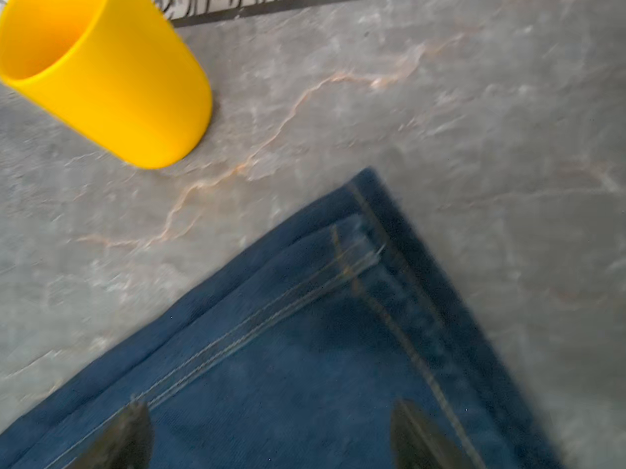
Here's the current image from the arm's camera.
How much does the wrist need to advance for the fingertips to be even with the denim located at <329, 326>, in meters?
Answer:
0.07
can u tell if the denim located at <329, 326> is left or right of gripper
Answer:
right
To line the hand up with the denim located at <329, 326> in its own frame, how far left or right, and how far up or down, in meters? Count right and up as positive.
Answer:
0.03, -0.03
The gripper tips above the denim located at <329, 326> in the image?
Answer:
no
